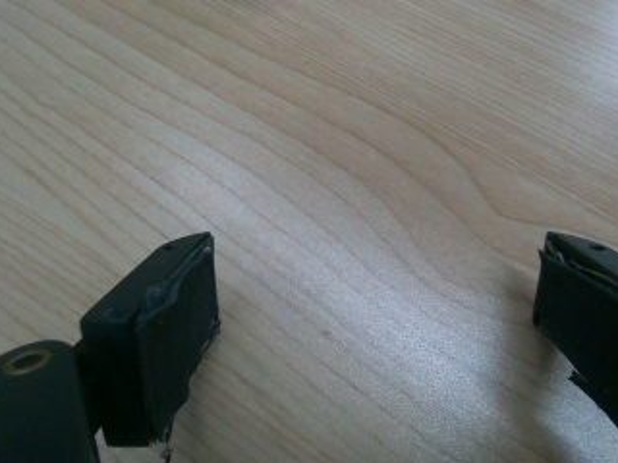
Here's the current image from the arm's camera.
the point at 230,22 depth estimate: 15.4 cm
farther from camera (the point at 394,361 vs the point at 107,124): The point at 107,124
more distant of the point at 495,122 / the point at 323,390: The point at 495,122
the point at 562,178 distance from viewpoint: 11.5 cm
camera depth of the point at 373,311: 10.4 cm
